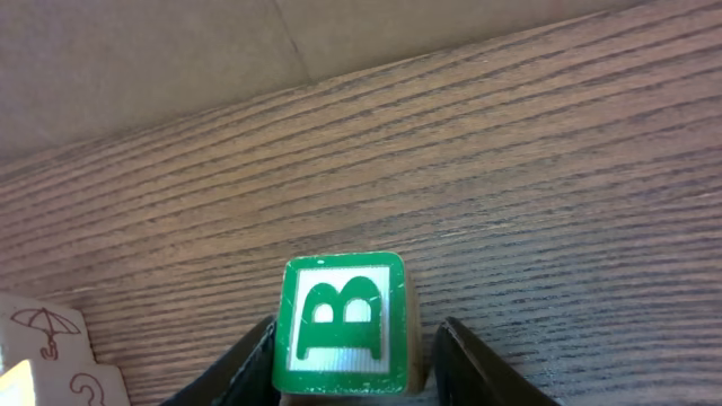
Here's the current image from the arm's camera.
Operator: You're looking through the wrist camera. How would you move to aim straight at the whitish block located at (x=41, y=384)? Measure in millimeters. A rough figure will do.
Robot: Approximately 83 millimeters to the left and 12 millimeters down.
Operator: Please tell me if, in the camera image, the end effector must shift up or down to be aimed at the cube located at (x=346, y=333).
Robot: Should be up.
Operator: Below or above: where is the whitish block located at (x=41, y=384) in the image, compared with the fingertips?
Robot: The whitish block located at (x=41, y=384) appears below the fingertips in the image.
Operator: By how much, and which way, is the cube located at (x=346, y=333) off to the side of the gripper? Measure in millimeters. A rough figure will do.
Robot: It comes to 2 millimeters to the left.
